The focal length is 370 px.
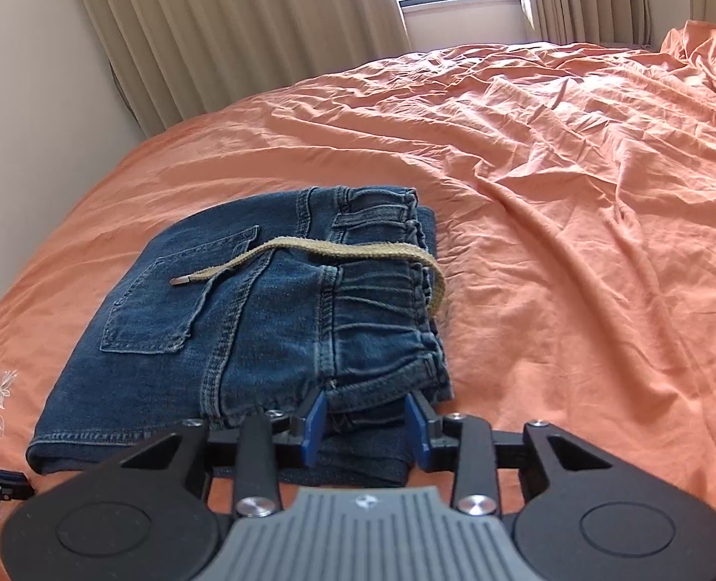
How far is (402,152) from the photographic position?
422mm

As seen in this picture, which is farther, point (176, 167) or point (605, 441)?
point (176, 167)

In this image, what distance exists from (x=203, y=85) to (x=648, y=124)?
177.5cm

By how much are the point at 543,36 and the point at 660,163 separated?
4.691ft

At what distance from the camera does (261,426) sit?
8.6 centimetres

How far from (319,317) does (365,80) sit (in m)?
0.73

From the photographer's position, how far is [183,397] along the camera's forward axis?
18.8cm

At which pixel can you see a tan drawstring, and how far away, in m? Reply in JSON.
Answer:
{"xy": [323, 250], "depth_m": 0.235}

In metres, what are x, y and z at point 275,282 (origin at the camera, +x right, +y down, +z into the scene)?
(-0.051, -0.005, 0.228)

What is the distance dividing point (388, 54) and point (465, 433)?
1661mm

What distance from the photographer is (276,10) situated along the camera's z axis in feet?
4.09

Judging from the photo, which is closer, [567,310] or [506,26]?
[567,310]

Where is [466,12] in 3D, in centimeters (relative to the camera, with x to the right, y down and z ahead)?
(48.1, -128.3, 131.0)

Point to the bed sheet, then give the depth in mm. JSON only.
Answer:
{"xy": [598, 223], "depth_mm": 252}

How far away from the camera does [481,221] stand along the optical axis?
0.29 m

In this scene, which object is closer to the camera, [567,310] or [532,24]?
[567,310]

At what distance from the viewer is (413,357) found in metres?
0.17

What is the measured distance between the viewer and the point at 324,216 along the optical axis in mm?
281

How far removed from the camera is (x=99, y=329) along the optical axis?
27.0 cm
